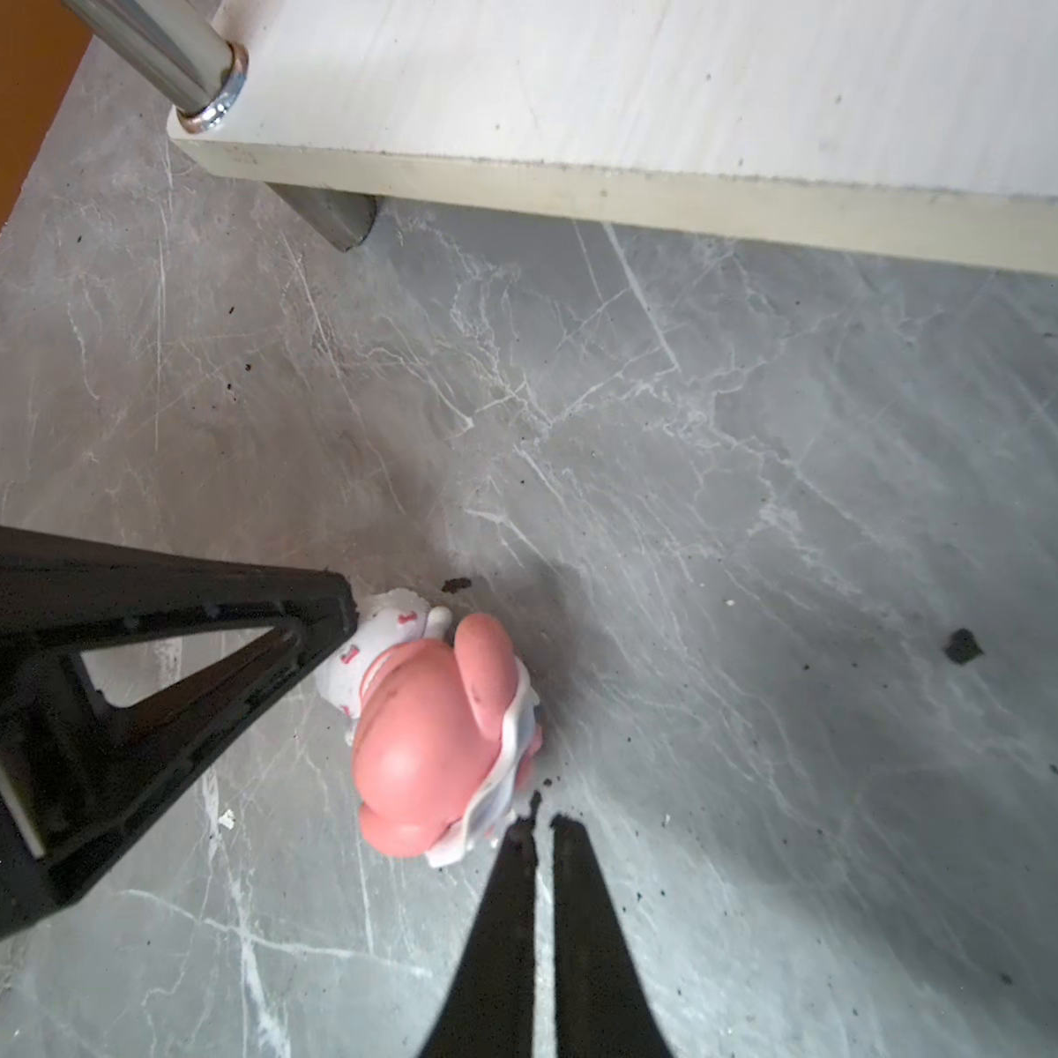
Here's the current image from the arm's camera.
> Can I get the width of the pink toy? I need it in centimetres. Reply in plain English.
My estimate is 4.3 centimetres.
